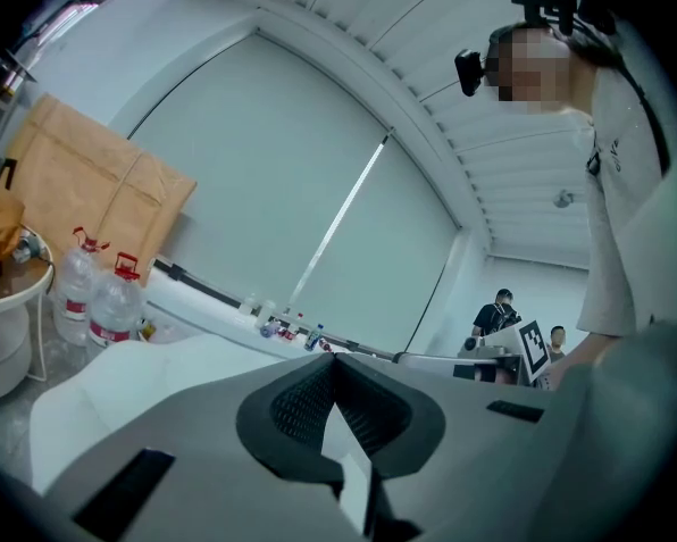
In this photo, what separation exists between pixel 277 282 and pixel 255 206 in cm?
59.4

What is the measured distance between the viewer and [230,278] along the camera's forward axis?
110.9cm

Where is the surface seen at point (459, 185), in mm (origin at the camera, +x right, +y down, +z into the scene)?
(1589, -1113, 1863)

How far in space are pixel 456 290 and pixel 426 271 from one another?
2.082 ft

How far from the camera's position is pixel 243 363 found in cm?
50.4

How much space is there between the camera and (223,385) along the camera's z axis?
6.4 centimetres

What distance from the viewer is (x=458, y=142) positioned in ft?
5.108

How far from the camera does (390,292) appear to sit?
187.1 centimetres

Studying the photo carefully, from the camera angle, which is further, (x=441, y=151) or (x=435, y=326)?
(x=435, y=326)

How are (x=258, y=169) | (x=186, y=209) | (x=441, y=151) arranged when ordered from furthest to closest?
(x=441, y=151) > (x=258, y=169) > (x=186, y=209)

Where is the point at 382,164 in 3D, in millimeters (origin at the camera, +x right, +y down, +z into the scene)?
(456, -1103, 1588)

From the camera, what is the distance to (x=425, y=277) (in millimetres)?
2162

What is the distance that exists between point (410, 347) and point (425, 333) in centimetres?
28.4

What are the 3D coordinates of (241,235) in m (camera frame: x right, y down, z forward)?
(-0.687, -0.251, 1.106)

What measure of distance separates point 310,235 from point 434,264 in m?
1.794

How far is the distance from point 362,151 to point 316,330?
5.497 ft

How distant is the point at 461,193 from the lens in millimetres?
1945

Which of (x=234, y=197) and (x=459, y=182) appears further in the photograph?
(x=459, y=182)

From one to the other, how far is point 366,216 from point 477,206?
2.026 m

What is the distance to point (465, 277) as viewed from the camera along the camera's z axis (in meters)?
2.368

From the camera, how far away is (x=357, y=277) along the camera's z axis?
1629mm

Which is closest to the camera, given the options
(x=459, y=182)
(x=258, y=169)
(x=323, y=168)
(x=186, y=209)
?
(x=186, y=209)

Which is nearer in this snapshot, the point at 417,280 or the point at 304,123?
the point at 304,123
